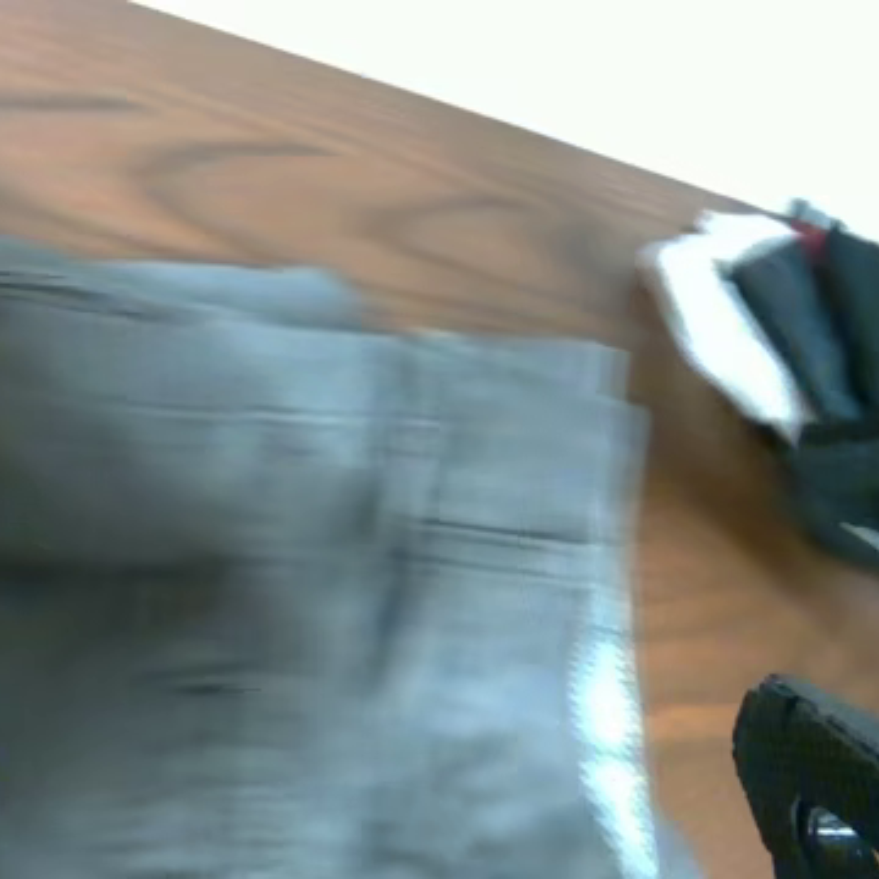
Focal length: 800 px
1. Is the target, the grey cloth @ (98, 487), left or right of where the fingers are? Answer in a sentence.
The lateral correction needed for the grey cloth @ (98, 487) is to the left.
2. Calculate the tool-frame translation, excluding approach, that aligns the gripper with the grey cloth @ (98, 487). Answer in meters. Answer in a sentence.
In the tool frame, pointing the fingers straight at the grey cloth @ (98, 487) calls for a shift of 0.082 m to the left and 0.046 m down.
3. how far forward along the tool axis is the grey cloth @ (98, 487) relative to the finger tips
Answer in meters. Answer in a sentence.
Depth-wise, along the approach, the grey cloth @ (98, 487) lies in front of the fingers by 0.139 m.
